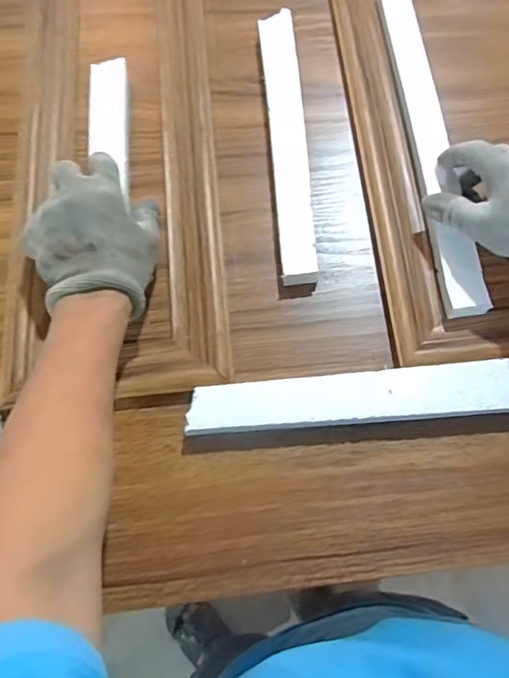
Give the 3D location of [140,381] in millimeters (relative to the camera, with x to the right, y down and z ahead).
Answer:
(-89, 35, 445)

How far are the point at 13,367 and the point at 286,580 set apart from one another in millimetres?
268

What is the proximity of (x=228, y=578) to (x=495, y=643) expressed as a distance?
18.3 cm

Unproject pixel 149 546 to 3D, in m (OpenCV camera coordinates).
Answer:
(-0.076, 0.154, 0.406)

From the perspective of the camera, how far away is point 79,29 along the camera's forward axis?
592mm

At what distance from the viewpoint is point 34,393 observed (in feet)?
1.171

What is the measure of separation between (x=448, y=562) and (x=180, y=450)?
0.219 meters

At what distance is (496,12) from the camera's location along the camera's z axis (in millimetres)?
587

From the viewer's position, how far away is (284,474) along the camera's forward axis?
416 mm

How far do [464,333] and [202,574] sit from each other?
0.919ft

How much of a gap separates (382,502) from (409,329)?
0.466ft

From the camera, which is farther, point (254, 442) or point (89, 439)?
point (254, 442)

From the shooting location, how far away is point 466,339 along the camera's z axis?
1.444ft

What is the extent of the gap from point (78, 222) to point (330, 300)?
209 mm

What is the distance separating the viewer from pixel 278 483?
415 millimetres

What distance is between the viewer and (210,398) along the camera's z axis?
1.395ft

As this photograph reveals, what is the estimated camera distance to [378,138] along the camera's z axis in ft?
1.713

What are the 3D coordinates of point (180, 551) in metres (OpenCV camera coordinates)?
(-0.053, 0.157, 0.403)

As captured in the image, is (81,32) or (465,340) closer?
(465,340)

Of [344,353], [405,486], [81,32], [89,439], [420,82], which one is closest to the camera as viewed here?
[89,439]

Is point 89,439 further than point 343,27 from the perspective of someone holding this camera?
No

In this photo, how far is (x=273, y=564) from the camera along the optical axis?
0.396 metres

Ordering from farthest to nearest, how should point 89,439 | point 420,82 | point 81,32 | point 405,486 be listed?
point 81,32
point 420,82
point 405,486
point 89,439
